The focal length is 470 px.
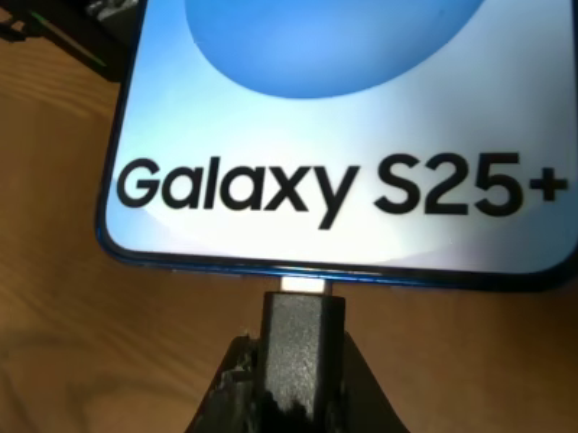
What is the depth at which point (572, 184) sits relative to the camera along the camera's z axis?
6.2 centimetres

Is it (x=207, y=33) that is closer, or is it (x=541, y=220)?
(x=541, y=220)

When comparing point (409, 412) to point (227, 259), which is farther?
point (409, 412)

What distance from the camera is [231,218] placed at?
7.5 centimetres

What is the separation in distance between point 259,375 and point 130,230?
3.3 cm

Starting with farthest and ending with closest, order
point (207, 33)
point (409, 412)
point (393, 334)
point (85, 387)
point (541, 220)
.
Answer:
1. point (85, 387)
2. point (393, 334)
3. point (409, 412)
4. point (207, 33)
5. point (541, 220)

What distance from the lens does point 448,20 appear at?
72 millimetres

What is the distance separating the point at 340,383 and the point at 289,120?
4.2 cm

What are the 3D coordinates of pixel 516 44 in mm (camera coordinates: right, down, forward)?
(33, -25, 68)

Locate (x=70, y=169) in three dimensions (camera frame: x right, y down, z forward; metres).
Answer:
(-0.205, -0.044, 0.435)

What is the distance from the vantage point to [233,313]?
0.334 meters

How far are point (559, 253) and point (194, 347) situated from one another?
301 millimetres

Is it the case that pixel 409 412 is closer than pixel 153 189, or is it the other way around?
pixel 153 189

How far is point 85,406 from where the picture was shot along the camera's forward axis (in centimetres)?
33.2

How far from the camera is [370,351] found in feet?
0.985

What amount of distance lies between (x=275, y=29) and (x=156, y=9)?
0.027m

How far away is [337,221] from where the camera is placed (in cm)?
7.0

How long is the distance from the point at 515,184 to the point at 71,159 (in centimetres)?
44.7

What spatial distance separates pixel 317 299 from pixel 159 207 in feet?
0.102

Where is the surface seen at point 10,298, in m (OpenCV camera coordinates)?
(-0.233, 0.068, 0.387)

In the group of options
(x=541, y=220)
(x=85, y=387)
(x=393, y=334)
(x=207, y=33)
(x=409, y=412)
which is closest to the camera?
(x=541, y=220)

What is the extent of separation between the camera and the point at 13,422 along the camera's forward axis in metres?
0.341

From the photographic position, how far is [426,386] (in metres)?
0.284
